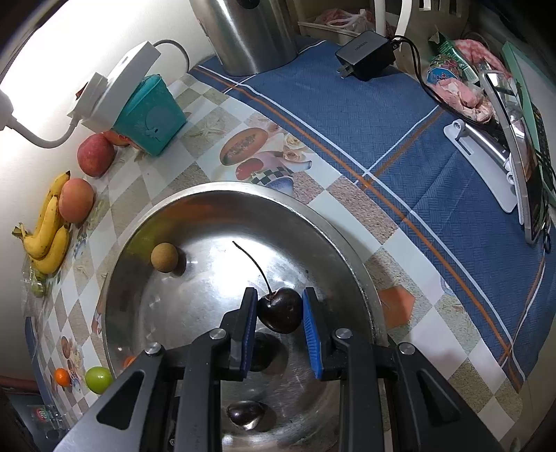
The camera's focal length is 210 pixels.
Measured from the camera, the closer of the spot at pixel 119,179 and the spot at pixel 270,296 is the spot at pixel 270,296.
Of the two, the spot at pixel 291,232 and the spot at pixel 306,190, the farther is the spot at pixel 306,190.
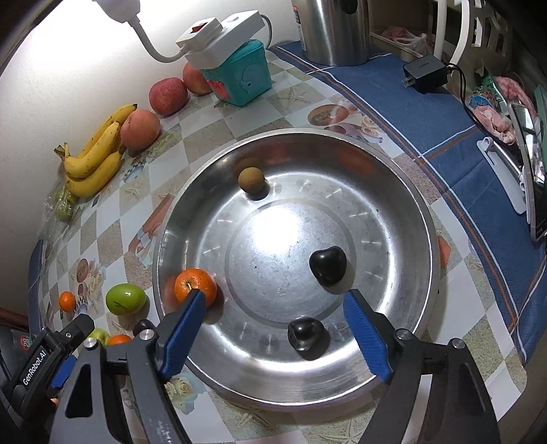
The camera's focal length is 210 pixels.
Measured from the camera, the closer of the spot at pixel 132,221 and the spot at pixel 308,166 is the spot at pixel 308,166.
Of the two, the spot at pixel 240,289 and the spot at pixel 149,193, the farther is the spot at pixel 149,193.
